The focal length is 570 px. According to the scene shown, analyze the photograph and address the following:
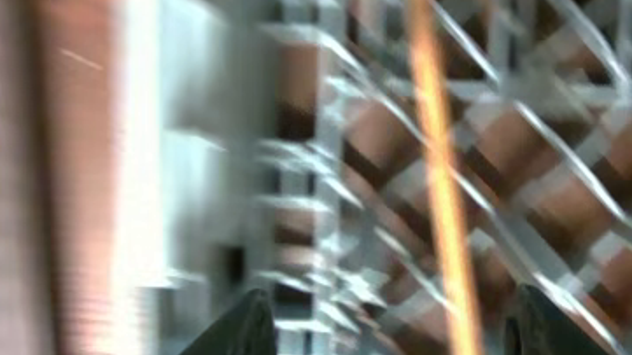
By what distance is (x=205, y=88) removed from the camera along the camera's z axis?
17.1 centimetres

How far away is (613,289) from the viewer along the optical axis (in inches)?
9.35

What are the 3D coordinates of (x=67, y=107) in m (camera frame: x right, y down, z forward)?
(-0.105, -0.031, 0.254)

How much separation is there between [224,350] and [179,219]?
90 mm

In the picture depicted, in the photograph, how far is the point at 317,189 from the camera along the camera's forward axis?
233 millimetres

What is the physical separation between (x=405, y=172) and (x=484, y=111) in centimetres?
4.2

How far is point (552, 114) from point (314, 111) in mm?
98

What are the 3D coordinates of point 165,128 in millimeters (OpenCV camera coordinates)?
(-38, -13, 149)

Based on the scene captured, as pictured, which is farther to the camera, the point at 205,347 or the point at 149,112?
the point at 149,112

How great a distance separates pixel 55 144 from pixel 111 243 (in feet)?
0.162

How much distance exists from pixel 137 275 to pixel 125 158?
4.38 inches

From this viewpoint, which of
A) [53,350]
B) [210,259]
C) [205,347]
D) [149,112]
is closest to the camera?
[205,347]

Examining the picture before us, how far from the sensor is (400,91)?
22.5cm

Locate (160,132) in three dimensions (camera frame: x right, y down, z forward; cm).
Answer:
(-3.8, -1.2, 14.7)

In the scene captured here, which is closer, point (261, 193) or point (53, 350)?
point (261, 193)

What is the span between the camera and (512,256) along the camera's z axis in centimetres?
23.5

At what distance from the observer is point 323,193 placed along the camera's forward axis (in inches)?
9.17

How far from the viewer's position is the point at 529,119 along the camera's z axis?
226 mm

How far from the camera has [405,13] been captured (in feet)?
0.720

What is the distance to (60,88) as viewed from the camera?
9.96 inches

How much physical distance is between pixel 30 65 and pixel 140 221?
5.42 inches

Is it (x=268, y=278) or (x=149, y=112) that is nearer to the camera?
(x=149, y=112)

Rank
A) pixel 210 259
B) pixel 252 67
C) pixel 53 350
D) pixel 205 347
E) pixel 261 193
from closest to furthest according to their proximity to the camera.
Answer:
pixel 205 347
pixel 210 259
pixel 252 67
pixel 261 193
pixel 53 350
